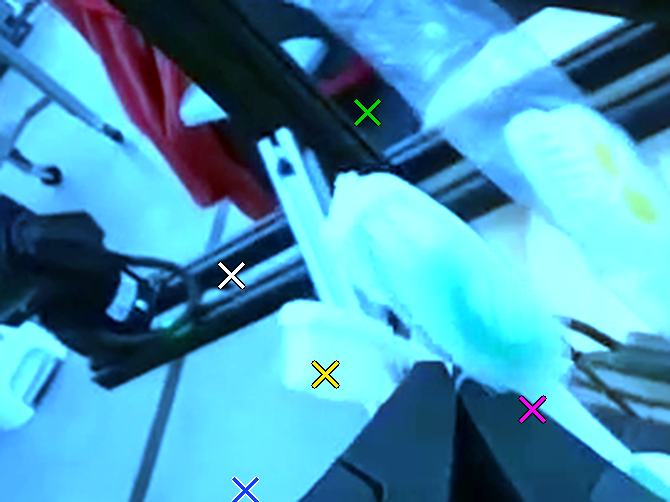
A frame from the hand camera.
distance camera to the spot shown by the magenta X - 0.09 m.
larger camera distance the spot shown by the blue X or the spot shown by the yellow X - The spot shown by the blue X.
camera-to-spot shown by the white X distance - 0.57 m.
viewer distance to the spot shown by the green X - 1.25 m.
